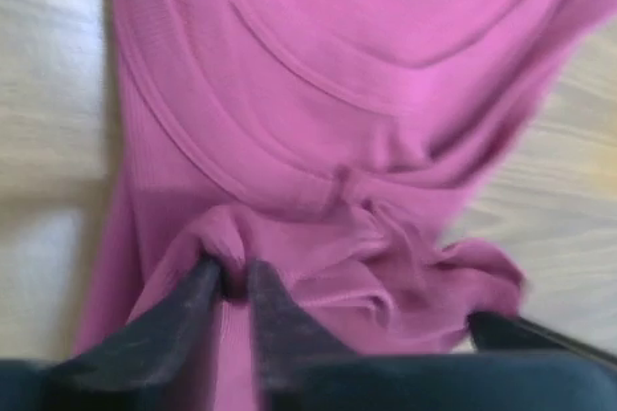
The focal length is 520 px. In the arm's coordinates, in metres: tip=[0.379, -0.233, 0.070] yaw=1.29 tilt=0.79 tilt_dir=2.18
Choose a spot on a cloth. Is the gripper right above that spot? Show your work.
Cloth: at (328, 76)
Spot straight below the gripper: (208, 252)
Error right in the picture ≈ 0.068 m
Error up in the picture ≈ 0.050 m
Picture right, in the arm's axes = (cos(yaw), sin(yaw)) = (cos(1.29), sin(1.29)) = (0.277, 0.961)
Picture up, in the arm's axes = (-sin(yaw), cos(yaw)) = (-0.961, 0.277)
Move = error right × picture right + error up × picture up = 0.068 × (0.277, 0.961) + 0.050 × (-0.961, 0.277) = (-0.029, 0.079) m
Target = tip + move = (0.379, -0.233) + (-0.029, 0.079) = (0.350, -0.154) m
Length of the move = √((-0.029)² + 0.079²) = 0.084 m
Lined up (within 0.02 m)? 0.084 ≥ 0.02, so no
